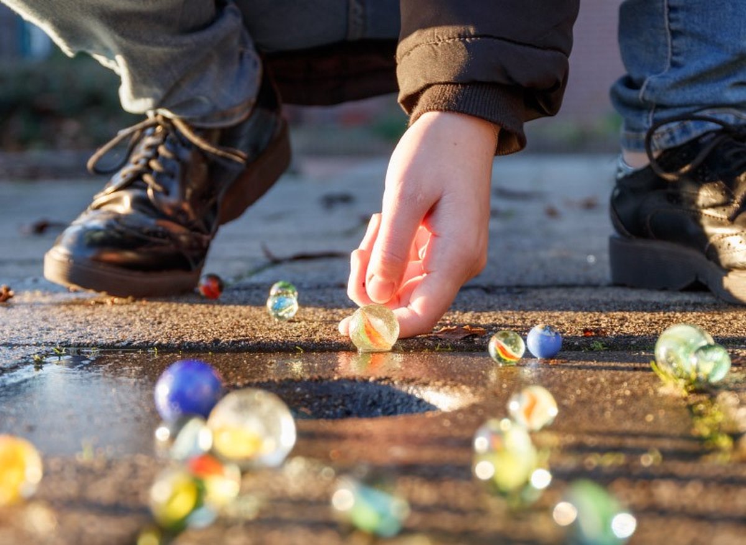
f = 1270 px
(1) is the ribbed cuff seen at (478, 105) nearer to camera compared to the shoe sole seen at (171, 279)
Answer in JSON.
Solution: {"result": true}
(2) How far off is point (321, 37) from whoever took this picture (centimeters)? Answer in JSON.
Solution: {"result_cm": 85.4}
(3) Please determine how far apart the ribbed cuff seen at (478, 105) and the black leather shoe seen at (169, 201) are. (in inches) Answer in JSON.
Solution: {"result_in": 9.1}
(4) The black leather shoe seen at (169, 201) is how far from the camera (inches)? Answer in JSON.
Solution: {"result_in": 29.9}
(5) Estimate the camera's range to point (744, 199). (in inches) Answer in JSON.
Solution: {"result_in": 27.4}
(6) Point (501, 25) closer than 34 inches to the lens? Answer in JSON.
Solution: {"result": true}
